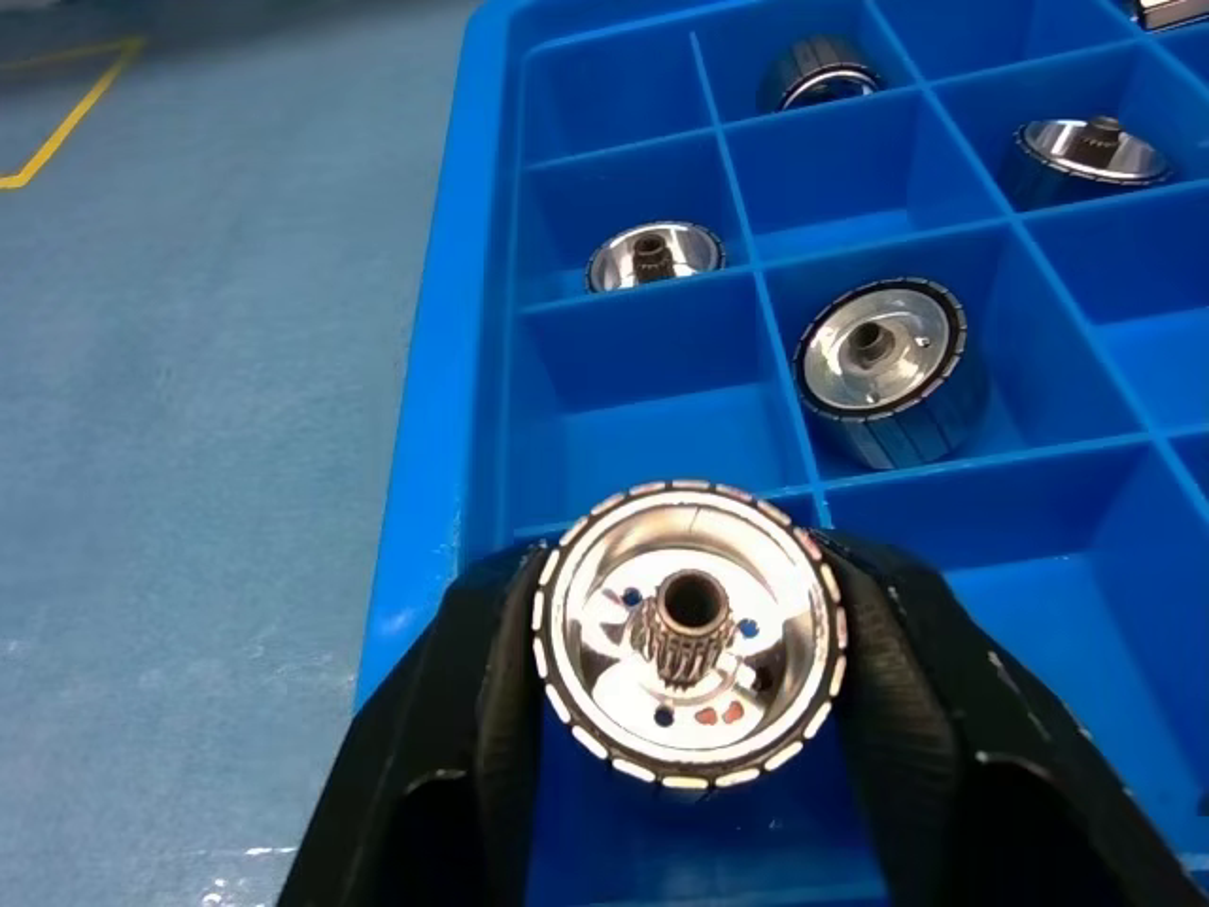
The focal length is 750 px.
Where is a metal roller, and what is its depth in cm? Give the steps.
Pixel: (690, 632)
Edge pixels: (535, 635), (845, 635)
Size in pixels = 845 - 535 = 310 px
Actual size ≈ 3.7 cm
Distance = focal length * actual size / size in pixels = 750 * 3.7 / 310 = 9.0 cm
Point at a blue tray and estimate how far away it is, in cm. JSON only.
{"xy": [556, 395], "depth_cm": 17.3}
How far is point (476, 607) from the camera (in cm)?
8.6
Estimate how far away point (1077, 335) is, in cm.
12.5
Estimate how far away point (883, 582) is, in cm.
8.3
